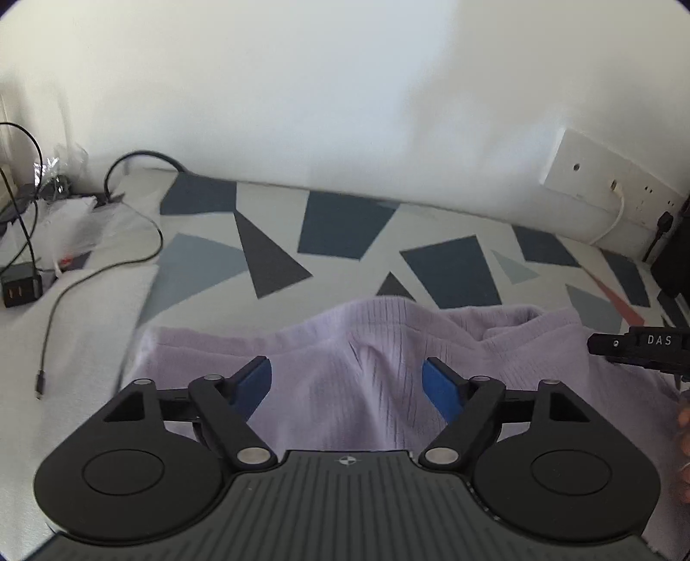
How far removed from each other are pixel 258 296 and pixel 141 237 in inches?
6.62

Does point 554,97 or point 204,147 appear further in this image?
point 204,147

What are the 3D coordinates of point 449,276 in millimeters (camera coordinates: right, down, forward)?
(103, -8, 311)

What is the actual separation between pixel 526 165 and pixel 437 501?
1.340 ft

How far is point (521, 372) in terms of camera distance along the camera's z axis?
189 millimetres

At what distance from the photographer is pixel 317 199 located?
0.38m

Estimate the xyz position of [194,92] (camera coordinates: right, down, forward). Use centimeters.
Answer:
(-18.2, -22.9, 30.3)

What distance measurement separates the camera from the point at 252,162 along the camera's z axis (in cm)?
37.1

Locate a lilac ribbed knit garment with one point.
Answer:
[388, 327]

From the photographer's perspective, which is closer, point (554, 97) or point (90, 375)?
point (90, 375)

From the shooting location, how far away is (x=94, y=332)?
0.22 meters

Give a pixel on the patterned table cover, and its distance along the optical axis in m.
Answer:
(345,225), 0.347 m

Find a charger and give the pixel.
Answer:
(19, 294)

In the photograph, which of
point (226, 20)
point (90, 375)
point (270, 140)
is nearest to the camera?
point (90, 375)

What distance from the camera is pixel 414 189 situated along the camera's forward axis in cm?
38.5

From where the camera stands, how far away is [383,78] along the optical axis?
11.47 inches

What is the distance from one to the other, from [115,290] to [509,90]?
46.5 centimetres

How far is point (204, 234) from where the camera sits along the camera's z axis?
12.44 inches

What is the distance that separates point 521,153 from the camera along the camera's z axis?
0.33 meters

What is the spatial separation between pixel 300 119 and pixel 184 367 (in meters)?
0.29
